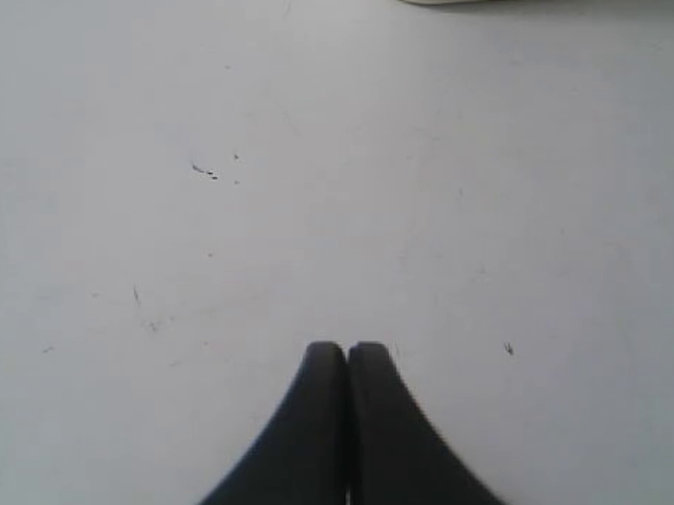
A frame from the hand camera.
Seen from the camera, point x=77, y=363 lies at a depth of 0.24 m.
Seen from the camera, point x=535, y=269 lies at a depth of 0.28 m.
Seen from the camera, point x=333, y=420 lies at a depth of 0.09 m.
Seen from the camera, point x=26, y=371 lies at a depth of 0.24 m.
